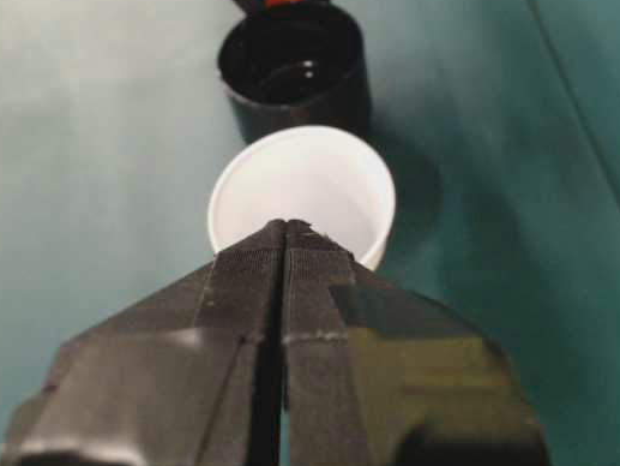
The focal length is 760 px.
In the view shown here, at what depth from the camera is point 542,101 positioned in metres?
0.404

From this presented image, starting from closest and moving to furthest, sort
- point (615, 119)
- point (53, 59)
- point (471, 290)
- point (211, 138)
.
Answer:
point (471, 290)
point (615, 119)
point (211, 138)
point (53, 59)

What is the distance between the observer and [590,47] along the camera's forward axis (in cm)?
41.8

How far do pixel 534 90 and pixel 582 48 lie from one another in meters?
0.041

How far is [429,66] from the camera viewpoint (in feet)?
1.411

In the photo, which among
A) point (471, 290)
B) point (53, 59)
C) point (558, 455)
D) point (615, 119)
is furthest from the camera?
point (53, 59)

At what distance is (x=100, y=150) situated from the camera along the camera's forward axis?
1.450 ft

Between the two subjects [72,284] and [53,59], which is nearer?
[72,284]

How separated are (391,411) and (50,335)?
0.352 m

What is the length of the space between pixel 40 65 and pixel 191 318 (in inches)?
18.11

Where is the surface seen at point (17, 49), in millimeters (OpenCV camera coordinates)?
(-194, -122, 501)

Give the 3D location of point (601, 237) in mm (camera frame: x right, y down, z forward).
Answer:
(140, 2, 357)

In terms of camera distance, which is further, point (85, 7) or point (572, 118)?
point (85, 7)

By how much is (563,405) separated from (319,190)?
14.4 cm

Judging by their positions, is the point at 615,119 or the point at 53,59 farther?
the point at 53,59

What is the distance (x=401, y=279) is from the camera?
0.364 meters

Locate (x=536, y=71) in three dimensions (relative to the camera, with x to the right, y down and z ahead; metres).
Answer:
(0.126, -0.090, 0.415)

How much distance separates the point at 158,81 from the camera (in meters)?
0.463

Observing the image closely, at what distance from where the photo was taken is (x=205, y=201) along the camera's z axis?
409 mm

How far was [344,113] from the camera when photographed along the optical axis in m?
0.364

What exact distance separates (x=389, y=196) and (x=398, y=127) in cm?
11.3

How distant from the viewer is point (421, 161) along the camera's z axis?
397mm

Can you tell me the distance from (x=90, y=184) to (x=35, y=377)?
0.380 ft
